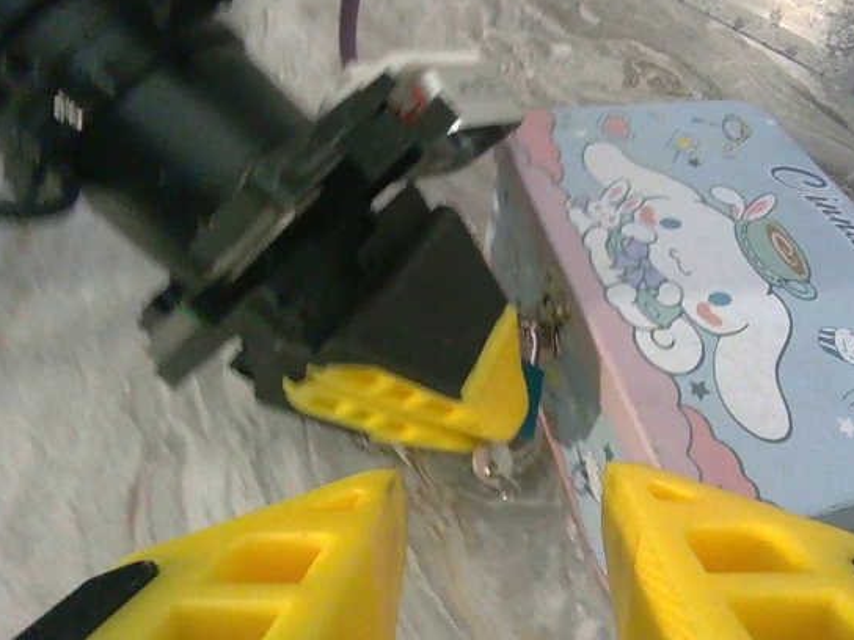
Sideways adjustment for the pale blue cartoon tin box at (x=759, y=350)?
0.077m right
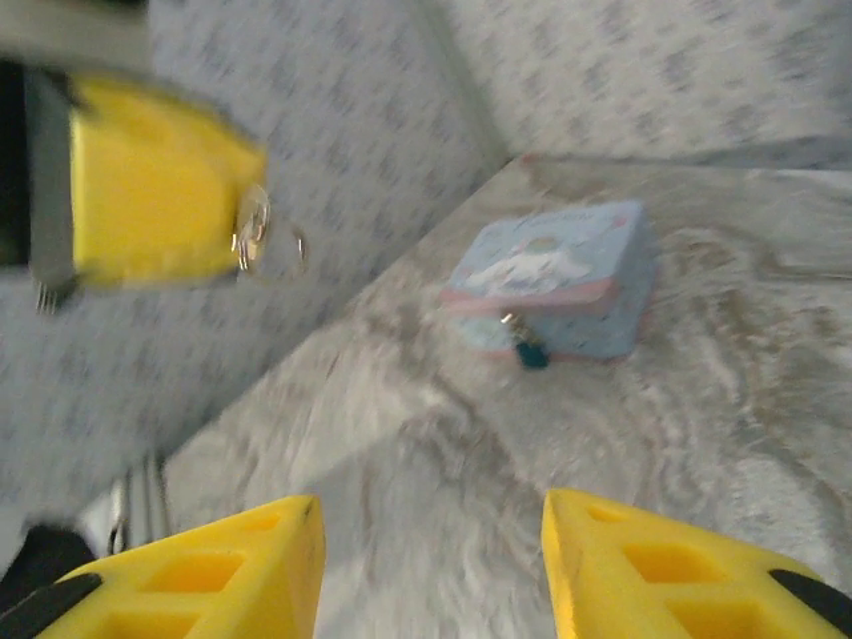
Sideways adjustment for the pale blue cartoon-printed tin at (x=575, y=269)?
0.123m right
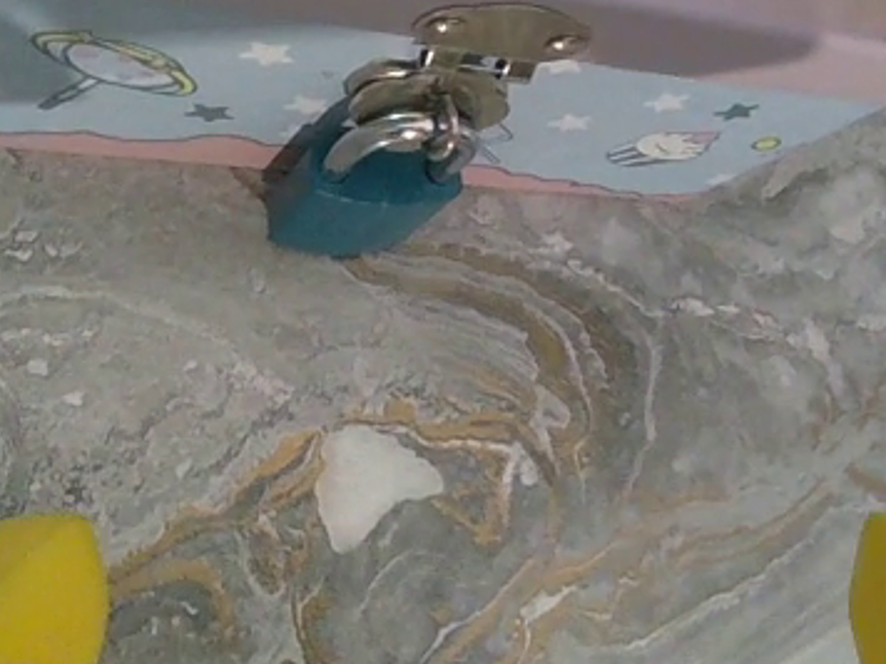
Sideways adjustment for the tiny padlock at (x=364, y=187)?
0.017m left
